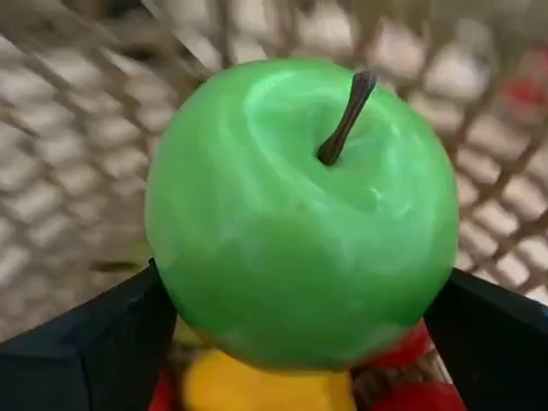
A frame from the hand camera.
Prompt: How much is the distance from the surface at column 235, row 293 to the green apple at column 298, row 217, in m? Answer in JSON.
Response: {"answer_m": 0.020}

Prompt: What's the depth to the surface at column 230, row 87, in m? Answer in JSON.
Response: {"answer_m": 0.079}

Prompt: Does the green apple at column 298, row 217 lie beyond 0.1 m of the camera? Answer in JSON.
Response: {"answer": false}

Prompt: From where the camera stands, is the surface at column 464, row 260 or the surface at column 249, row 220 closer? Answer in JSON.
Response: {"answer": "surface at column 249, row 220"}

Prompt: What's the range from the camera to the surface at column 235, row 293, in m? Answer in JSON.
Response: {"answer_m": 0.073}

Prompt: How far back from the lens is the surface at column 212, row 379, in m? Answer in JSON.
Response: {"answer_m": 0.176}

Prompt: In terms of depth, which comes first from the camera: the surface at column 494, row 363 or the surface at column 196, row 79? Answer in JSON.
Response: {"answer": "surface at column 494, row 363"}

